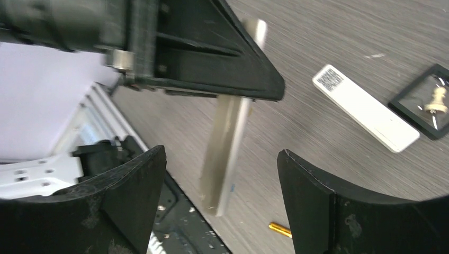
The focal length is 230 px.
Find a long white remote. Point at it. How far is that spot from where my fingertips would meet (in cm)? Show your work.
Where the fingertips would meet: at (221, 153), depth ≈ 14.9 cm
Long white remote: at (384, 124), depth ≈ 29.5 cm
Forward = object depth - fingertip depth = 29.5 - 14.9 = 14.6 cm
Right of the fingertips ≈ 20.9 cm
Down from the fingertips ≈ -2.1 cm
Total distance = √(forward² + right² + down²) = √(14.6² + 20.9² + (-2.1)²) = 25.6 cm
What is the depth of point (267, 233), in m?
0.35
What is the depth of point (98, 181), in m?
0.09
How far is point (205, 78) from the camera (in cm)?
12.8
